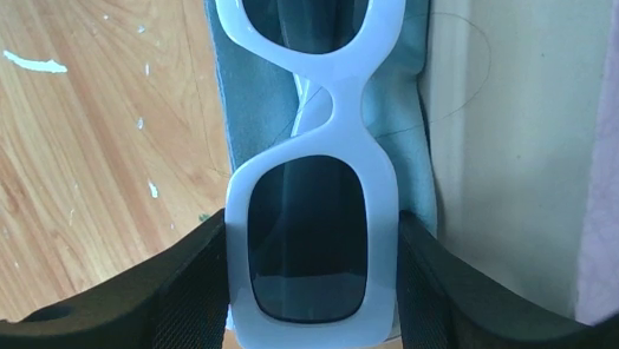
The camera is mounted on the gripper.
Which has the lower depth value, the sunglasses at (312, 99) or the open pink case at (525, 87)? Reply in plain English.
Looking at the sunglasses at (312, 99) and the open pink case at (525, 87), the camera sits closer to the open pink case.
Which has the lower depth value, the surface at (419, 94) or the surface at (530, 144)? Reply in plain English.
Looking at the surface at (419, 94) and the surface at (530, 144), the camera sits closer to the surface at (530, 144).
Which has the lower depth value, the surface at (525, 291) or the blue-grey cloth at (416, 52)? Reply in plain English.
Looking at the surface at (525, 291) and the blue-grey cloth at (416, 52), the camera sits closer to the surface at (525, 291).
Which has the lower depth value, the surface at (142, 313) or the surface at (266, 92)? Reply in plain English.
Looking at the surface at (142, 313) and the surface at (266, 92), the camera sits closer to the surface at (142, 313).
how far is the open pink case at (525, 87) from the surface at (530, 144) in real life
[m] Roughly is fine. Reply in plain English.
In the real scene, the surface at (530, 144) and the open pink case at (525, 87) are separated by 0.01 metres, point to point.
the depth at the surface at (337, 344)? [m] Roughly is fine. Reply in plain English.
As far as I can tell, the surface at (337, 344) is 0.14 metres from the camera.
